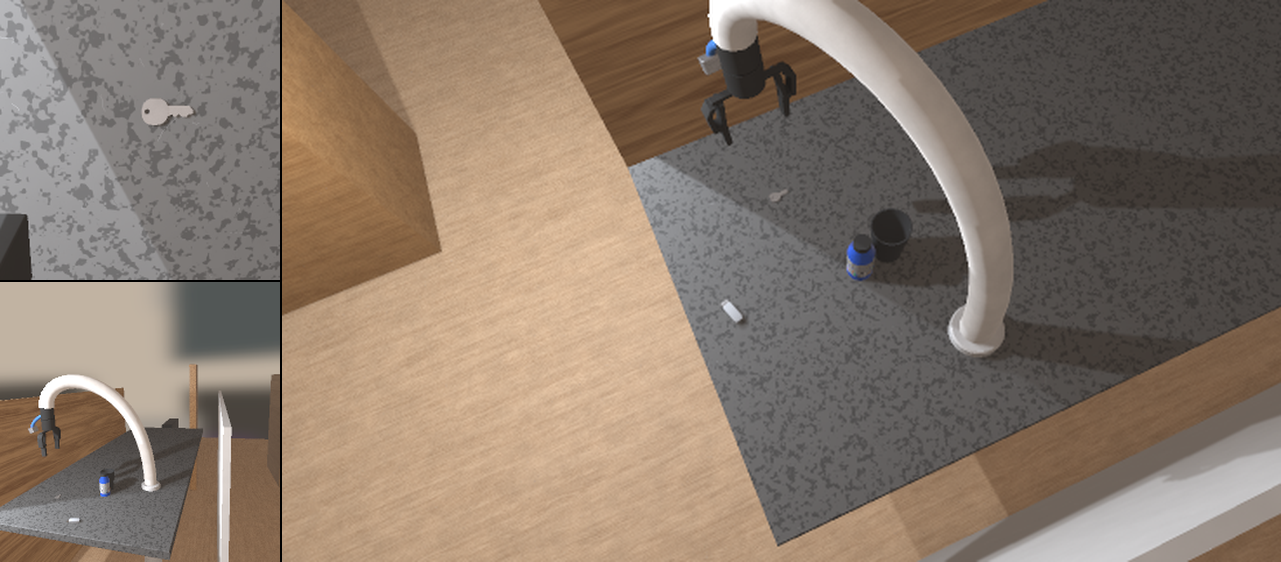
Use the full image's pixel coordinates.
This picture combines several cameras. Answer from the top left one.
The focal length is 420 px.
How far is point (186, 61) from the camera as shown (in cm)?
31.4

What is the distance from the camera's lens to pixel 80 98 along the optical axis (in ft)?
1.029

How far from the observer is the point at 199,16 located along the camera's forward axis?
12.11 inches

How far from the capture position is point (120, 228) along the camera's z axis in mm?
341

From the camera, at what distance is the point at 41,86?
309mm

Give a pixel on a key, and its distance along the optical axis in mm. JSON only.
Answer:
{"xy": [161, 111], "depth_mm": 317}

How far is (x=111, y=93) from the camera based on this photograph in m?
0.315
